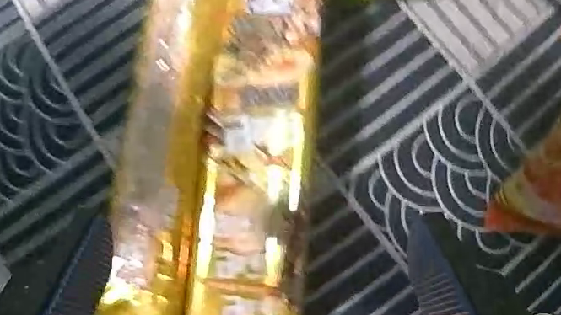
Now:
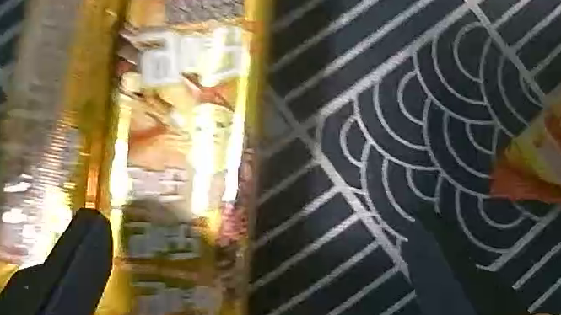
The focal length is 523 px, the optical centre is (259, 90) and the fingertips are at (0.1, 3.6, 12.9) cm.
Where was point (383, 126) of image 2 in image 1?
[401, 178]
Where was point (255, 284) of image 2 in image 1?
[308, 298]
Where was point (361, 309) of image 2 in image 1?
out of view
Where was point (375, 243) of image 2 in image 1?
[397, 267]
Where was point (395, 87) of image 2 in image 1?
[410, 148]
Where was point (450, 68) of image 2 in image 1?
[452, 132]
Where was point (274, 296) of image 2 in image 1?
[322, 307]
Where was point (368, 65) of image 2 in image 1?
[389, 132]
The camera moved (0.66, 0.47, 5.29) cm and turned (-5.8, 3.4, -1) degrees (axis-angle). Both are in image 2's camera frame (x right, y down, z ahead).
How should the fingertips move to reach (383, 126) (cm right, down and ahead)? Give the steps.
Match in image 1: (401, 178)
Lens distortion: too large to triangulate
Estimated depth ≈ 15.9 cm
Right of the camera = (x − centre x) × depth ÷ focal length = (383 − 259) × 15.9 ÷ 523 = 3.8 cm
Down from the camera = (y − centre y) × depth ÷ focal length = (126 − 90) × 15.9 ÷ 523 = 1.1 cm
Offset = (right, down, depth) − fingertips = (3.8, 1.1, 15.9) − (0.1, 3.6, 12.9) = (3.7, -2.5, 3.0) cm
Between the fingers? no
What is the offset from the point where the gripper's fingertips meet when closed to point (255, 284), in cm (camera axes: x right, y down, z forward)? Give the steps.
Match in image 1: (308, 298)
Lens distortion: too large to triangulate
Estimated depth ≈ 15.0 cm
Right of the camera ≈ -0.1 cm
Down from the camera ≈ 5.9 cm
Offset = (right, down, depth) − fingertips = (-0.1, 5.9, 15.0) − (0.1, 3.6, 12.9) = (-0.2, 2.3, 2.1) cm
Between the fingers? no
